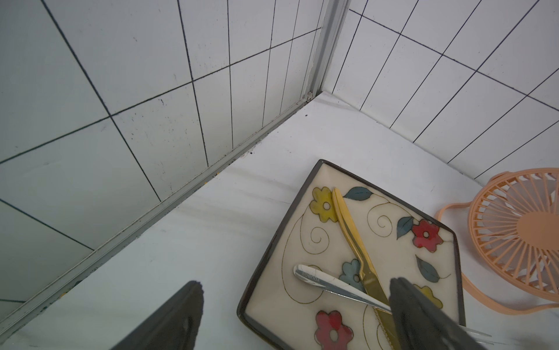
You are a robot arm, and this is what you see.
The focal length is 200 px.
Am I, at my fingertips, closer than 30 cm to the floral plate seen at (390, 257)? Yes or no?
Yes
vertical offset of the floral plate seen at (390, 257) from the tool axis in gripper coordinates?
Down 9.9 cm
